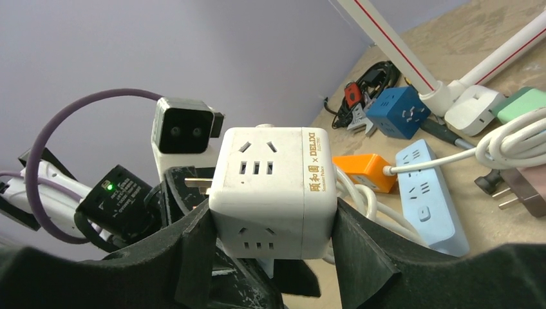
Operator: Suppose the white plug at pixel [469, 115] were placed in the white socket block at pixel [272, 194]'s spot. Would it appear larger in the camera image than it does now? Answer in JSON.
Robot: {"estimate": "yes"}
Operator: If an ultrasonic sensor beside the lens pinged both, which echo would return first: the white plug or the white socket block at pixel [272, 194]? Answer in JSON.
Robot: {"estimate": "the white socket block"}
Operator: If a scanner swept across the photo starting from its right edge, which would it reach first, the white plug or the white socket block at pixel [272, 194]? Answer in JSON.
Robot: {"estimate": "the white plug"}
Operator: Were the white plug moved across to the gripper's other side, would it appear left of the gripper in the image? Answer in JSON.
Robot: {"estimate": "yes"}
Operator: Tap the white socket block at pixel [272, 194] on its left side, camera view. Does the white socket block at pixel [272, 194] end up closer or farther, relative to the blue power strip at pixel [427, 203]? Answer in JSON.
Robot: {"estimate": "closer"}
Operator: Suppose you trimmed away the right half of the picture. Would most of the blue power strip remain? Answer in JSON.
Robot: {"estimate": "no"}
